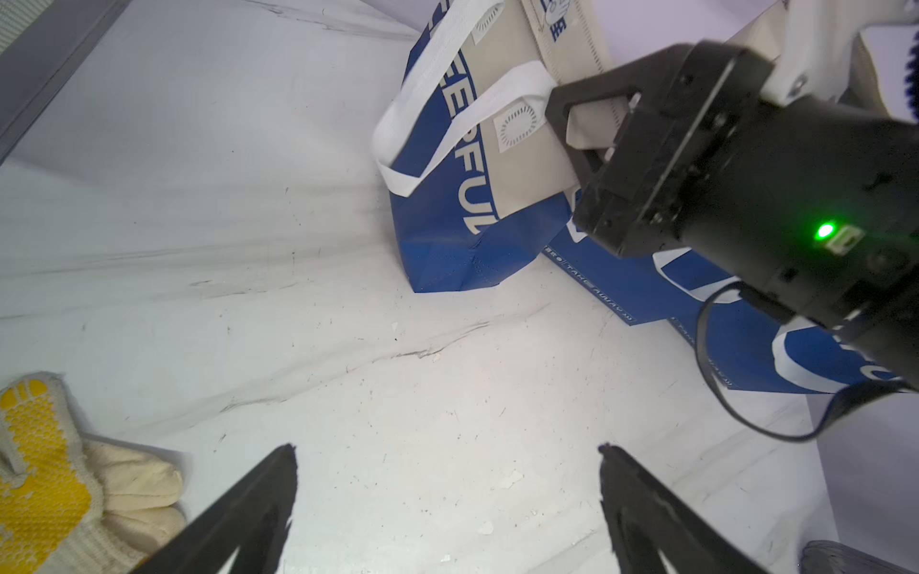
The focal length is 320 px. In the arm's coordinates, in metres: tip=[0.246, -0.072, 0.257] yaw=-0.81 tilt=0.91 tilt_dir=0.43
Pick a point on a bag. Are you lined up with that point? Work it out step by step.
Bag: at (447, 233)
Where the gripper would land, going straight down: (354, 433)
Error right in the picture ≈ 0.045 m
Error up in the picture ≈ 0.143 m
Picture right, in the arm's axes = (cos(yaw), sin(yaw)) = (cos(-0.81), sin(-0.81)) = (0.689, -0.724)
Picture up, in the arm's axes = (-sin(yaw), cos(yaw)) = (0.724, 0.689)
Move = error right · picture right + error up · picture up = 0.045 · (0.689, -0.724) + 0.143 · (0.724, 0.689) = (0.135, 0.066) m
Target = tip + move = (0.246, -0.072) + (0.135, 0.066) = (0.381, -0.006) m
Distance to move = √(0.135² + 0.066²) = 0.150 m
Lined up (within 0.02 m)? 0.150 ≥ 0.02, so no
